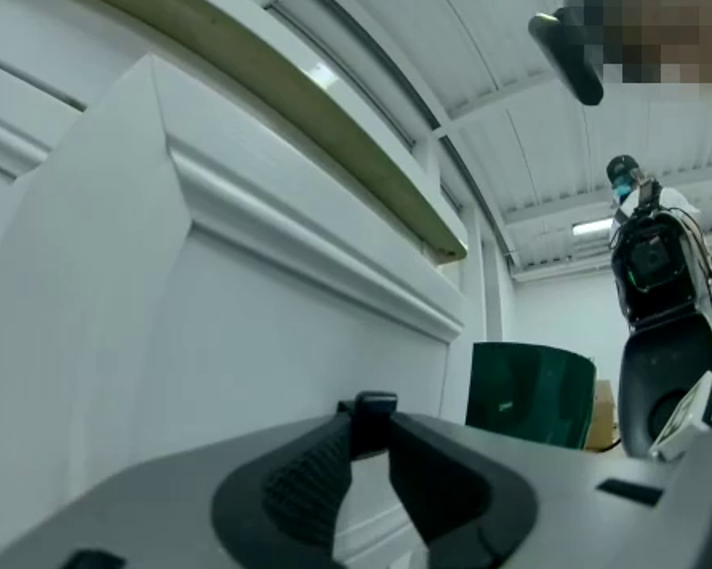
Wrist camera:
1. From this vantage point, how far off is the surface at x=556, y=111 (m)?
1.547 m
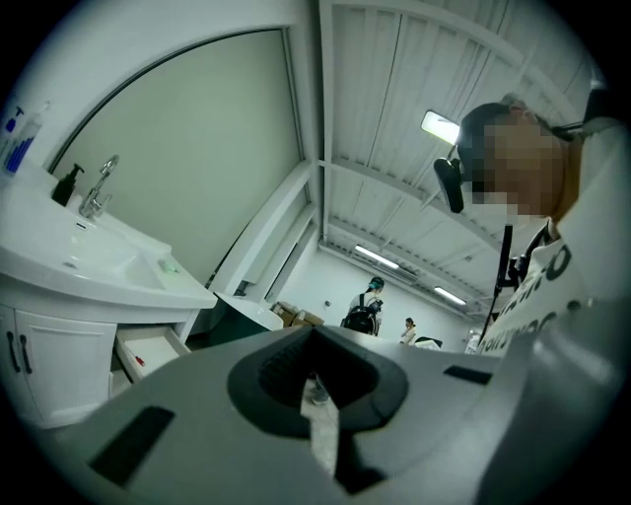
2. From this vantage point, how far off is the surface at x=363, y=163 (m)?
1.865 m
